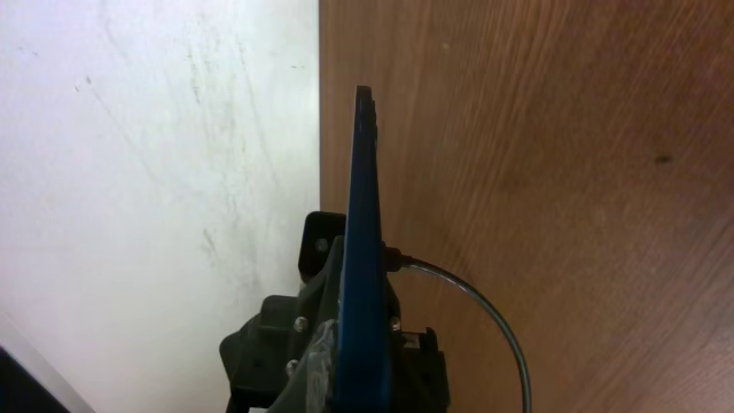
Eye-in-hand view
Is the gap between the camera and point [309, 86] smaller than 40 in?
Yes

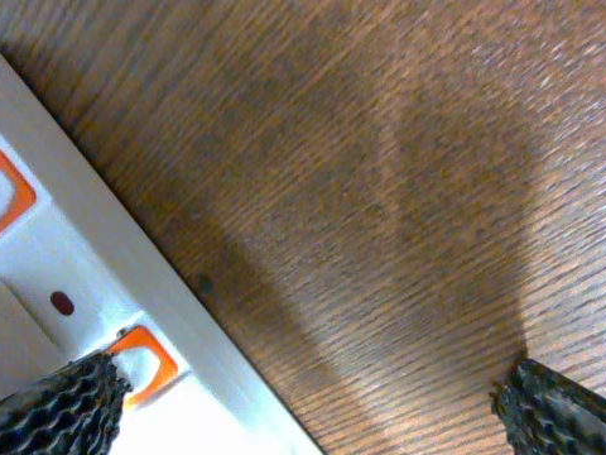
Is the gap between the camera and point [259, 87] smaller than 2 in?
No

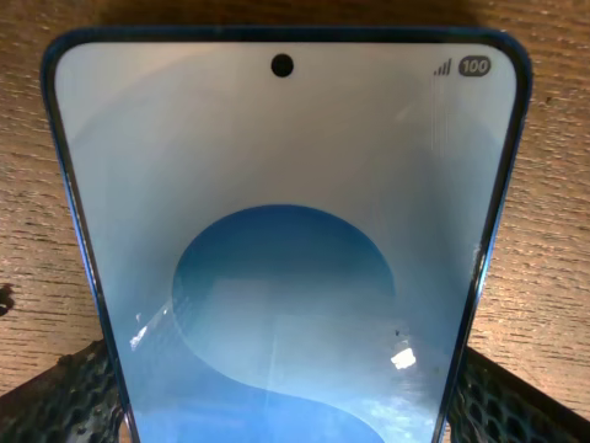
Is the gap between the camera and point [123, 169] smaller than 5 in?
Yes

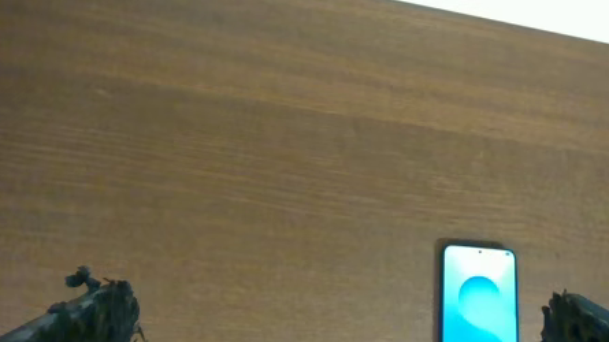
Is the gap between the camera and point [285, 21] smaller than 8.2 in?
No

